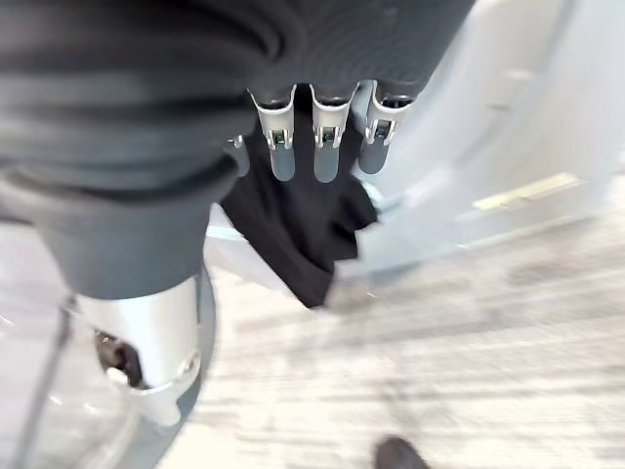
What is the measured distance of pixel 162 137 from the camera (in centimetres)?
6.3

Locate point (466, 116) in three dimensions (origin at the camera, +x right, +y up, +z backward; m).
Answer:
(0.157, 0.123, -0.289)

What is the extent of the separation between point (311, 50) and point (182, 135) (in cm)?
3.4

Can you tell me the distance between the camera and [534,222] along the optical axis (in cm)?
43.2

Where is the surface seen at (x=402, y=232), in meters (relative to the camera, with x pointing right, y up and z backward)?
(0.156, 0.026, -0.458)

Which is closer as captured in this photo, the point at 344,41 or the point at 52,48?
the point at 52,48

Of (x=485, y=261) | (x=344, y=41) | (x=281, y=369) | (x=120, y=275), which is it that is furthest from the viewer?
(x=281, y=369)

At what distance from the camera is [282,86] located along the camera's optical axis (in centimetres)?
7.7

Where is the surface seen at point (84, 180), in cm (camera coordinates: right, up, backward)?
(-4.5, 1.5, -6.6)

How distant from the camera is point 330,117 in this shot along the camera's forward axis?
133mm

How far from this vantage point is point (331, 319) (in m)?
0.615

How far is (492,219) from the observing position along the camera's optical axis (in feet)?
1.393

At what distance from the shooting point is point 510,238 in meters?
0.475

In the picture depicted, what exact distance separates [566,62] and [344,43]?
29.3cm

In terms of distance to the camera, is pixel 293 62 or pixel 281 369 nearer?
pixel 293 62

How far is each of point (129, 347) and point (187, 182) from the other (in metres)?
0.105

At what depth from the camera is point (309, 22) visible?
0.202ft

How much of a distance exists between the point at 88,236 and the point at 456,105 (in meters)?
0.310

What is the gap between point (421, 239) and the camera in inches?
18.68

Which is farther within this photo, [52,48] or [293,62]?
[293,62]

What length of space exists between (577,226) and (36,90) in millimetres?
576

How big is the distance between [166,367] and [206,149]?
12.7 centimetres

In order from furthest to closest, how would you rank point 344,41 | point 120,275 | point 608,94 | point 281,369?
1. point 281,369
2. point 608,94
3. point 120,275
4. point 344,41
